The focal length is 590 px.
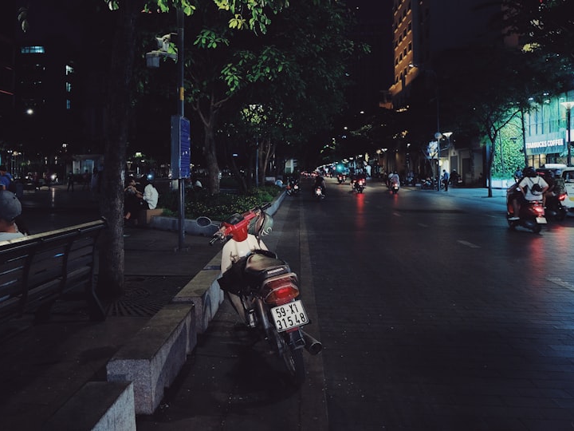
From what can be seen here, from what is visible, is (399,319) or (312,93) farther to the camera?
(312,93)

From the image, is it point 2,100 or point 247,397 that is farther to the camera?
point 2,100

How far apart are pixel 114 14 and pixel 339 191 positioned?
35.9 m

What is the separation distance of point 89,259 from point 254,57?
11183 mm

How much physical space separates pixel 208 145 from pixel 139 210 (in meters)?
4.43

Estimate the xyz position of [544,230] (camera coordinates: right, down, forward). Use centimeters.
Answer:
(712, 41, 1664)

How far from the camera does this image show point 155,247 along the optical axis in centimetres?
1243

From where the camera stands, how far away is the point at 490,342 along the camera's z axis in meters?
5.65

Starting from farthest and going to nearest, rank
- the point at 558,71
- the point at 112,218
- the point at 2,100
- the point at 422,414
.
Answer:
the point at 2,100 > the point at 558,71 > the point at 112,218 > the point at 422,414

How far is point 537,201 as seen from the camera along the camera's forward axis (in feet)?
50.9

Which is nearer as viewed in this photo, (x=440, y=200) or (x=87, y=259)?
(x=87, y=259)

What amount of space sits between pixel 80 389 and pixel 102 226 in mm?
3426

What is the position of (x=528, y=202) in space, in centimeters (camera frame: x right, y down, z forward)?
(625, -34, 1554)

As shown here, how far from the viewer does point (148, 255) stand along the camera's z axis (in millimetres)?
11184

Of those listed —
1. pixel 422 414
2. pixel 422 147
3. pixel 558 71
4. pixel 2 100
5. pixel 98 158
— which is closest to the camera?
pixel 422 414

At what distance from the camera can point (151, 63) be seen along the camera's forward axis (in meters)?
11.5

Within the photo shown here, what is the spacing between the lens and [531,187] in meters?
15.5

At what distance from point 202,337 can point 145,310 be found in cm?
111

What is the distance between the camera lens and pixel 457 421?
3826mm

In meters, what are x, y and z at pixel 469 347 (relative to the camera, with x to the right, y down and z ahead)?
(1.66, 1.21, 5.47)

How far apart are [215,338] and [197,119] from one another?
19.5 m

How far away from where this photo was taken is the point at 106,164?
7168 mm

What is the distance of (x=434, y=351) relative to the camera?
535 centimetres
